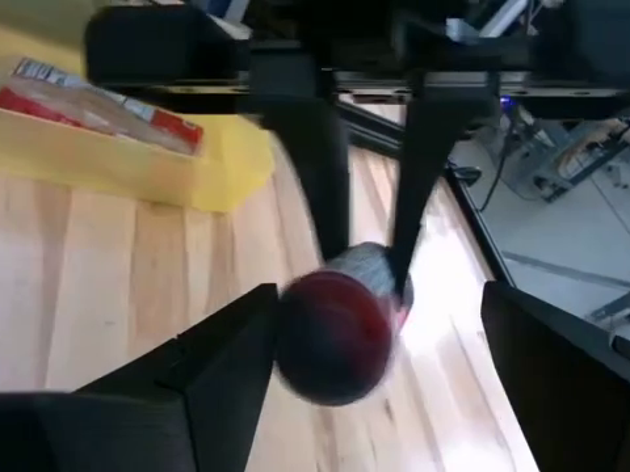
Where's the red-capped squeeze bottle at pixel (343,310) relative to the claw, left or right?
Easy: left.
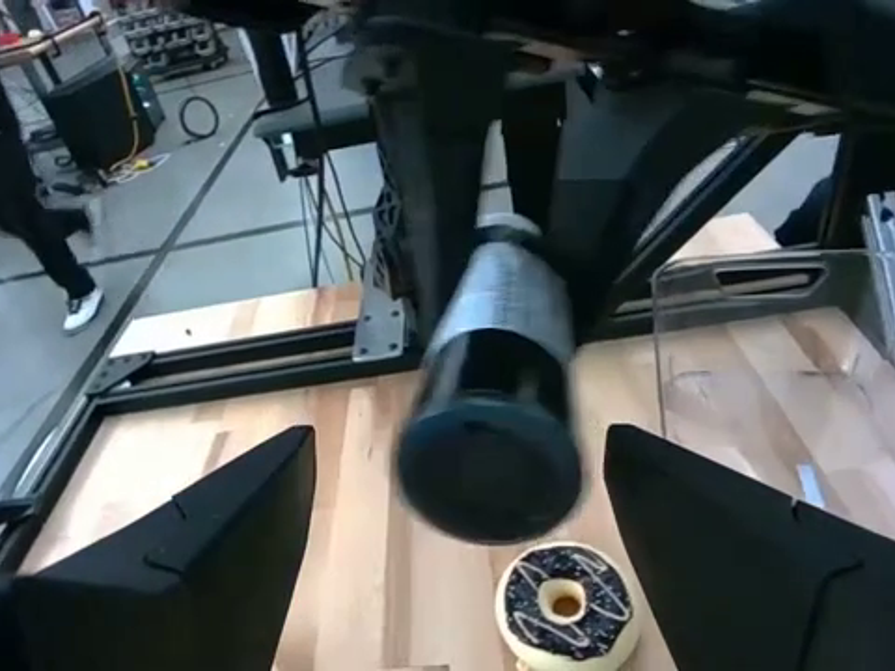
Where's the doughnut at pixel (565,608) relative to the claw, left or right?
Easy: right.
